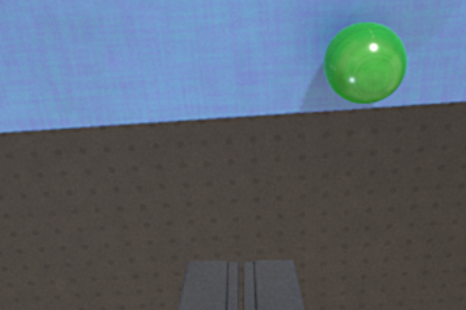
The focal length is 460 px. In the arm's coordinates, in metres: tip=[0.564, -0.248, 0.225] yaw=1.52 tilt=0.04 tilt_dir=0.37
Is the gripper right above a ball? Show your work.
Ball: at (365, 62)
Going straight down, the gripper lands at: (233, 34)
Offset right in the picture ≈ 0.080 m
Offset up in the picture ≈ -0.004 m
Picture right, in the arm's axes = (cos(yaw), sin(yaw)) = (cos(1.52), sin(1.52)) = (0.051, 0.999)
Picture up, in the arm's axes = (-sin(yaw), cos(yaw)) = (-0.999, 0.051)
Move = offset right × picture right + offset up × picture up = 0.080 × (0.051, 0.999) + (-0.004) × (-0.999, 0.051) = (0.008, 0.080) m
Goal = tip + move = (0.564, -0.248) + (0.008, 0.080) = (0.572, -0.168) m
Length of the move = √(0.008² + 0.080²) = 0.080 m
Lined up (within 0.02 m)? 0.080 ≥ 0.02, so no
